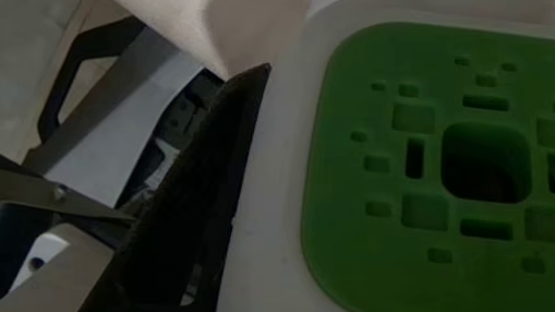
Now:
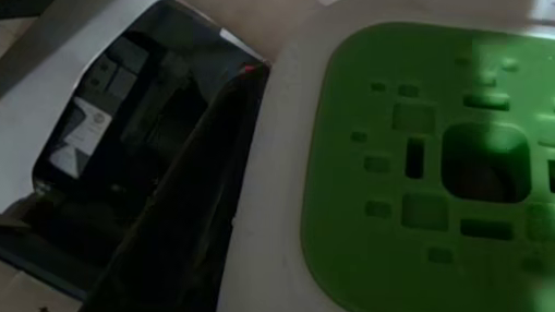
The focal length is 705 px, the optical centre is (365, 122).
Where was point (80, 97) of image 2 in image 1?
[159, 137]
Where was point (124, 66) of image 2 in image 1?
[204, 106]
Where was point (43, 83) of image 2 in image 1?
[126, 119]
